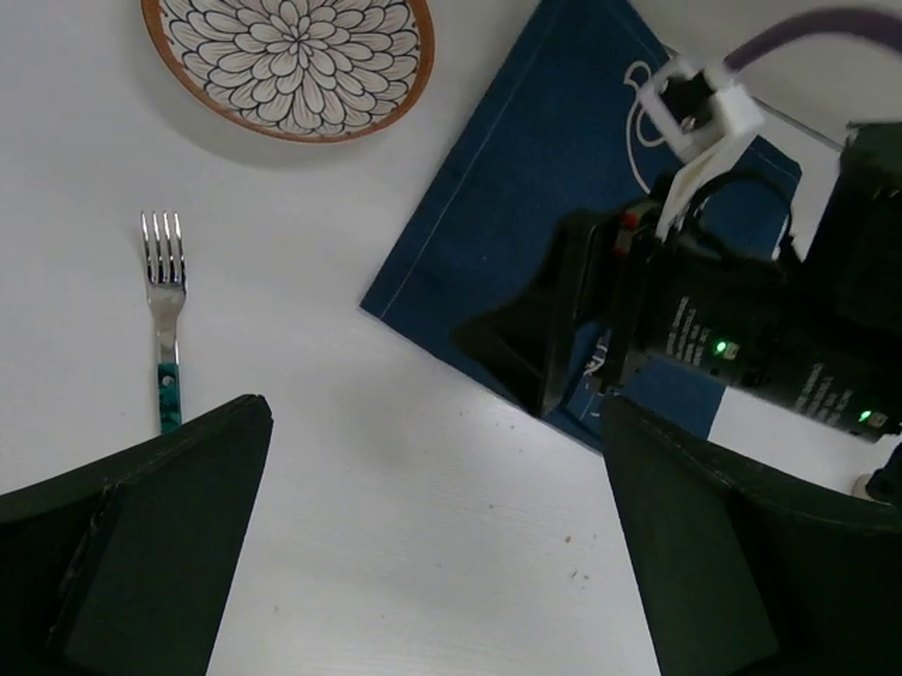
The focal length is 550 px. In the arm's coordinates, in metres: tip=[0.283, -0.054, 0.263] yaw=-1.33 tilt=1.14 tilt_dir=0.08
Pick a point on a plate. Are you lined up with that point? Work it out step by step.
Plate: pixel (307, 71)
Going straight down, the gripper lands at: (327, 447)
Gap right in the picture ≈ -0.032 m
Gap up in the picture ≈ 0.282 m
Picture right, in the arm's axes = (cos(yaw), sin(yaw)) = (cos(-1.33), sin(-1.33)) = (0.238, -0.971)
Picture up, in the arm's axes = (-sin(yaw), cos(yaw)) = (0.971, 0.238)
Move = gap right × picture right + gap up × picture up = -0.032 × (0.238, -0.971) + 0.282 × (0.971, 0.238) = (0.266, 0.098) m
Target = tip + move = (0.283, -0.054) + (0.266, 0.098) = (0.549, 0.044) m
Length of the move = √(0.266² + 0.098²) = 0.283 m
Lined up (within 0.02 m)? 0.283 ≥ 0.02, so no
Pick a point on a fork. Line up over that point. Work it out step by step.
Fork: pixel (167, 292)
Going straight down, the gripper lands at: (327, 447)
Gap right in the picture ≈ -0.112 m
Gap up in the picture ≈ 0.100 m
Picture right, in the arm's axes = (cos(yaw), sin(yaw)) = (cos(-1.33), sin(-1.33)) = (0.238, -0.971)
Picture up, in the arm's axes = (-sin(yaw), cos(yaw)) = (0.971, 0.238)
Move = gap right × picture right + gap up × picture up = -0.112 × (0.238, -0.971) + 0.100 × (0.971, 0.238) = (0.070, 0.133) m
Target = tip + move = (0.283, -0.054) + (0.070, 0.133) = (0.353, 0.079) m
Length of the move = √(0.070² + 0.133²) = 0.150 m
Lined up before moving (within 0.02 m)? 0.150 ≥ 0.02, so no
